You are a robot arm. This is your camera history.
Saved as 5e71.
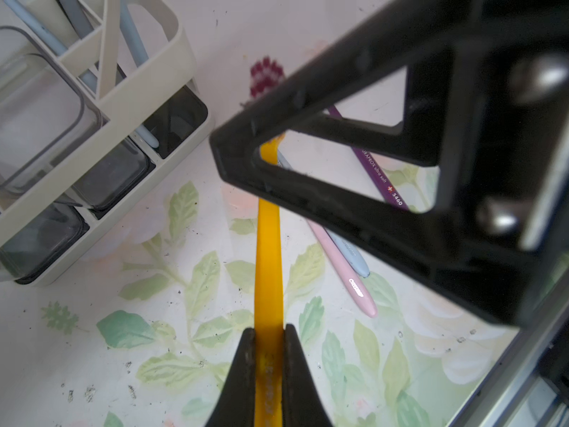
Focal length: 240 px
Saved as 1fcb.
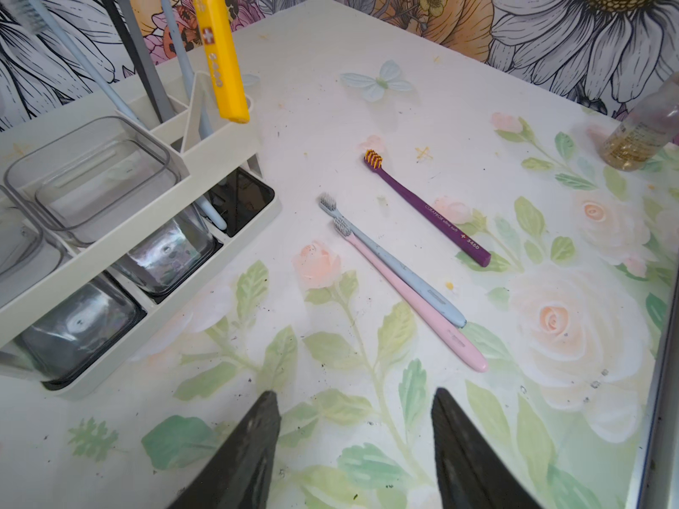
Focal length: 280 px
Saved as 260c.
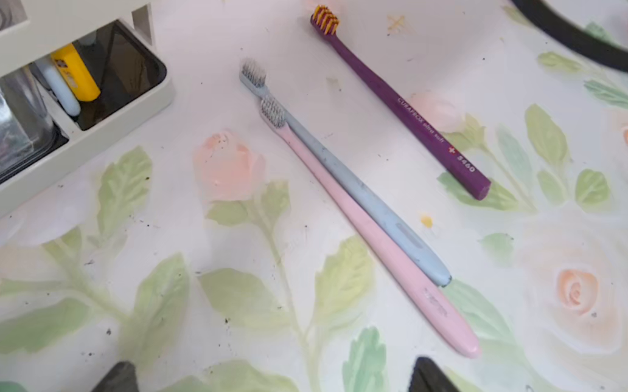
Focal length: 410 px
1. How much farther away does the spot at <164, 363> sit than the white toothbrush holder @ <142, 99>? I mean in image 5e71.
About 7.0 centimetres
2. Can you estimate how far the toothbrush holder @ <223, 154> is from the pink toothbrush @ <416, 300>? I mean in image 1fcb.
About 19.3 centimetres
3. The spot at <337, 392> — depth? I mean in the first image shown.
About 23.2 centimetres
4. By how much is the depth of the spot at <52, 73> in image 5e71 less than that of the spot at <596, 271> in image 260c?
14.3 centimetres
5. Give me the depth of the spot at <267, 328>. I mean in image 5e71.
About 8.9 centimetres
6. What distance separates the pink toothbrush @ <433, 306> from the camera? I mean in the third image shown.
About 23.9 centimetres
